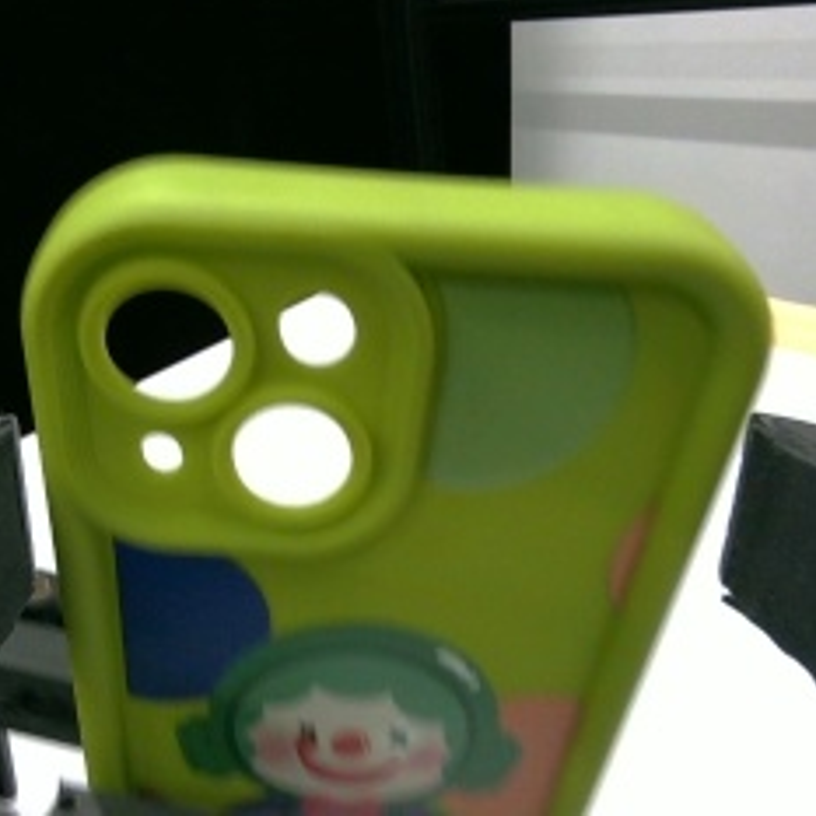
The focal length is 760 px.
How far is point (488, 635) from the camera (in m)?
0.08
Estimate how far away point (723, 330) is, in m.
0.06
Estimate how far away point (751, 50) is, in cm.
126.0
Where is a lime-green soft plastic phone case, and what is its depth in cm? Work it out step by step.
Pixel: (376, 516)
Edges: (46, 471), (699, 524)
Size in the image = √((699 - 46)² + (524 - 471)²) = 655 px
Physical size ≈ 6.0 cm
Depth = focal length · physical size / size in the image = 760 · 6.0 / 655 = 7.0 cm
